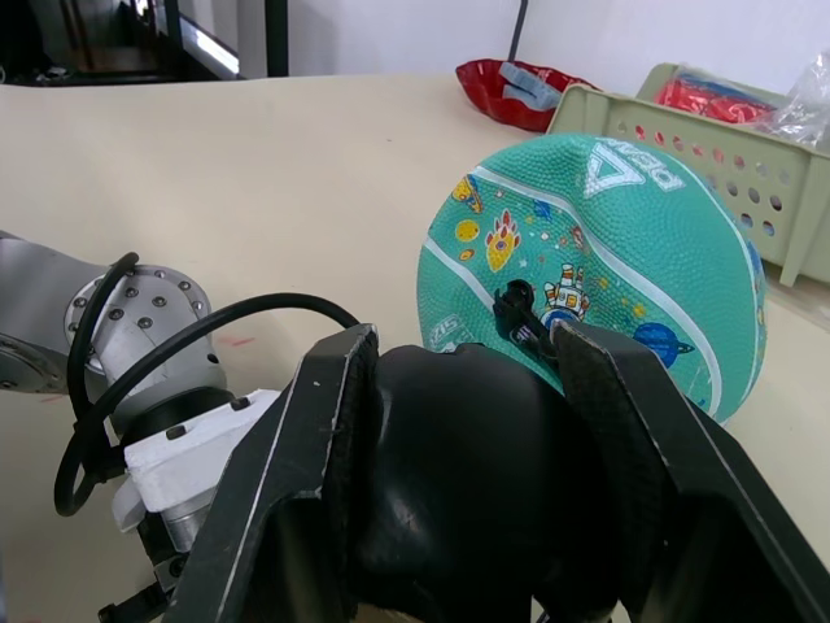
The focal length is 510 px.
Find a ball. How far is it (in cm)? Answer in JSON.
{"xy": [610, 271], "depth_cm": 21.4}
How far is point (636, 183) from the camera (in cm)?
21.8
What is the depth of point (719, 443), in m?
0.061
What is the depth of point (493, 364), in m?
0.083
